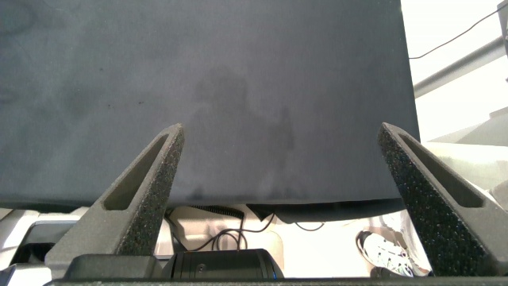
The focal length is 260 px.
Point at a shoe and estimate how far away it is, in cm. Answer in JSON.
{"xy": [385, 254], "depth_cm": 106.7}
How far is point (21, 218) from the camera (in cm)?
66.7
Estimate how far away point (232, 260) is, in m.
0.186
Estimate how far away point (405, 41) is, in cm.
38.8
